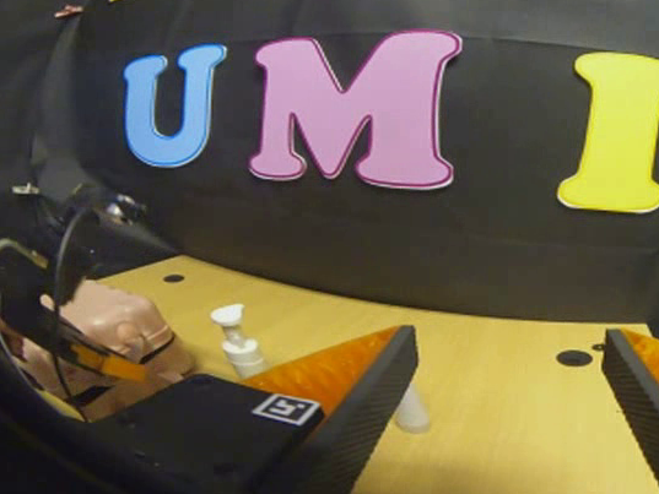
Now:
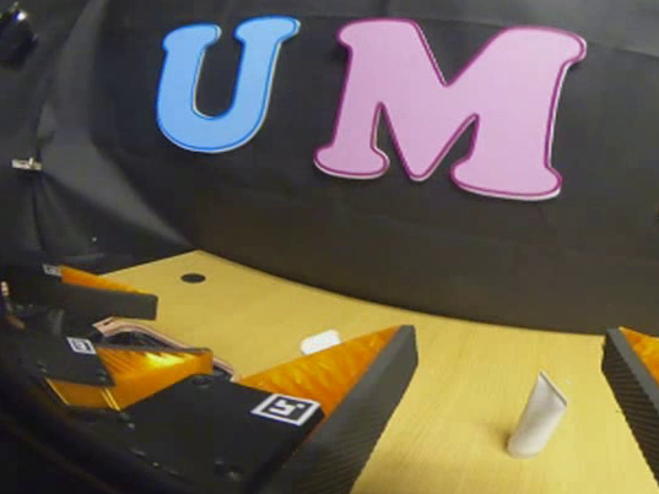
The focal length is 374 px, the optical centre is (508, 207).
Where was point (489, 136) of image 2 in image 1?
[382, 134]
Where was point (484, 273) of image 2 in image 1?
[398, 261]
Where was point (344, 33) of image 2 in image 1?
[259, 55]
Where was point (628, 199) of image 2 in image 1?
[524, 183]
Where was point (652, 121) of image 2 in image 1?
[538, 106]
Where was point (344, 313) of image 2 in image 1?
[300, 304]
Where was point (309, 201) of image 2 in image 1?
[253, 204]
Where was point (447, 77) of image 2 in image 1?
[343, 85]
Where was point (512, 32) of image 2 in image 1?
[395, 37]
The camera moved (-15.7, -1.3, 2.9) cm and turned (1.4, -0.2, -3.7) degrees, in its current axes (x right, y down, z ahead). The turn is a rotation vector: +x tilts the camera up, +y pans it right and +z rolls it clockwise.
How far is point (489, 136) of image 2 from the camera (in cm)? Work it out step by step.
In image 1: (382, 134)
Lens distortion: too large to triangulate
Depth: about 51.8 cm
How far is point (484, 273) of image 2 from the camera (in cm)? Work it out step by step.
In image 1: (398, 261)
Lens distortion: too large to triangulate
Depth: about 58.8 cm
